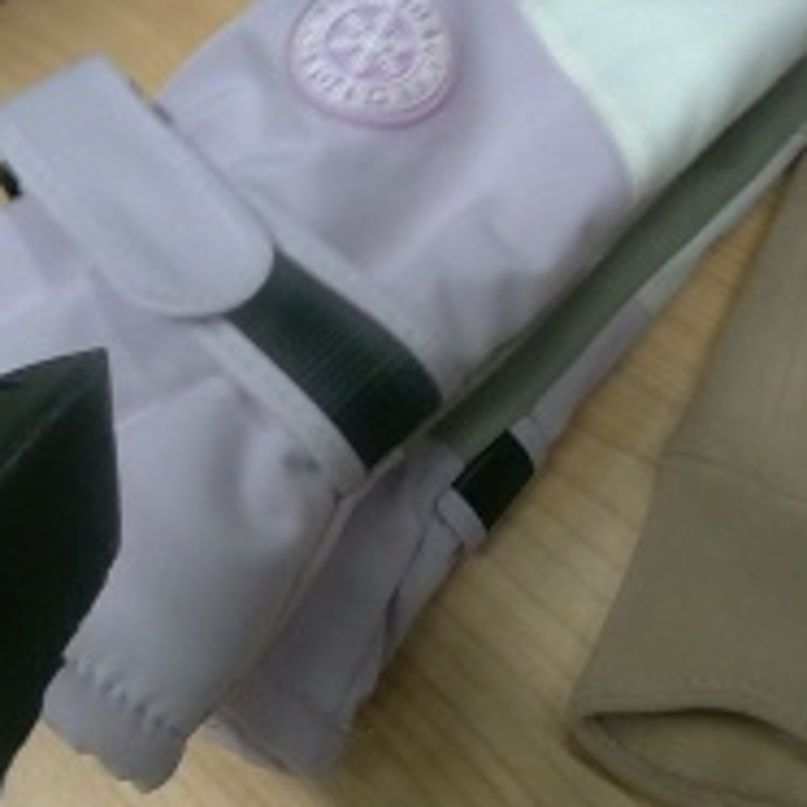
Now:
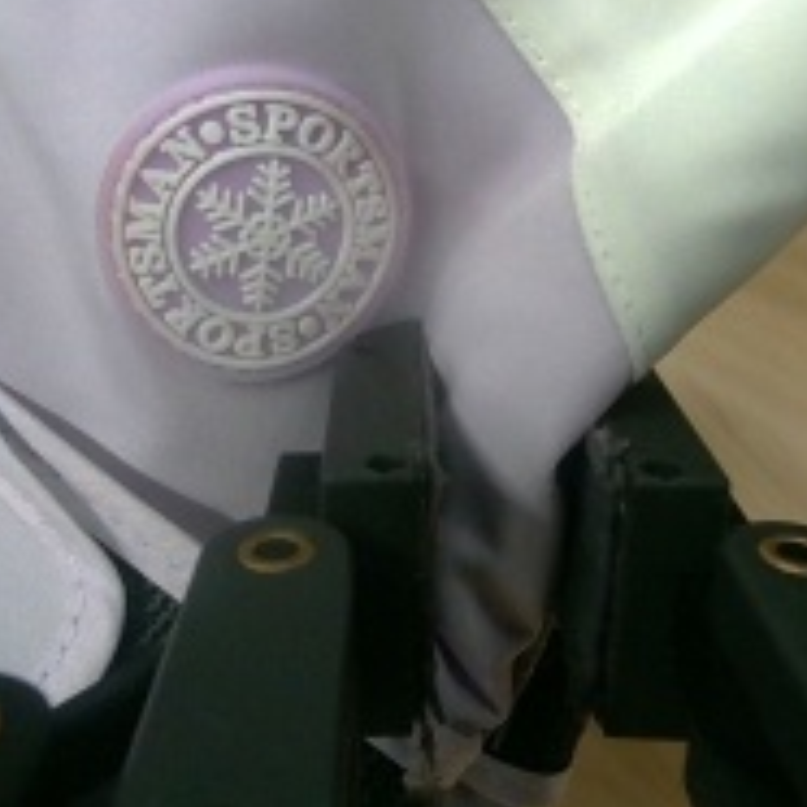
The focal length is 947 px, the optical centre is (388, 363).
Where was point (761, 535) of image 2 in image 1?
on the gripper
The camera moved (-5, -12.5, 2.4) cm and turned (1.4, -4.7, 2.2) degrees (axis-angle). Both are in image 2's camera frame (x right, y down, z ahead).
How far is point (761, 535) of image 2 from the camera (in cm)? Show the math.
Match in image 1: it moves with the camera, so can't triangulate
Depth ≈ 7.5 cm
